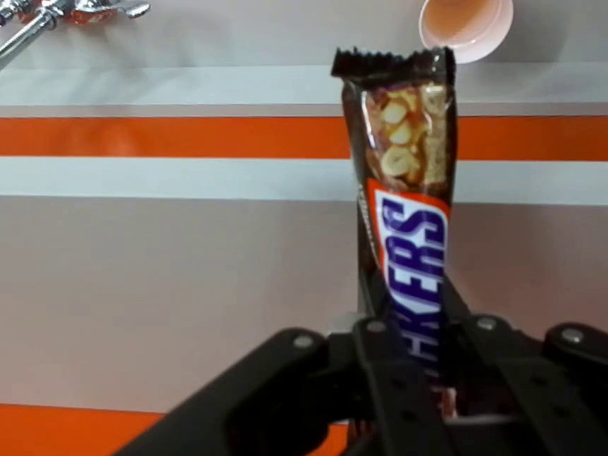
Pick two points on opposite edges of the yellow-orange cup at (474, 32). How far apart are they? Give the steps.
True size ≈ 9.1 cm
Edge pixels: (419, 32), (508, 32)
Apparent size = 508 − 419 = 89 px
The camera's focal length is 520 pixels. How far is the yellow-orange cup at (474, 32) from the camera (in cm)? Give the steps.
Distance = focal length × true size ÷ apparent size = 520 × 9.1 ÷ 89 = 53.2 cm
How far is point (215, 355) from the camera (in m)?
0.29
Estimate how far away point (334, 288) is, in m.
0.24
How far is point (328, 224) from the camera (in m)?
0.21
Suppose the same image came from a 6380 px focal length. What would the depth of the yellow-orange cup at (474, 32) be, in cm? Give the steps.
Distance = focal length × true size ÷ apparent size = 6380 × 9.1 ÷ 89 = 652.3 cm
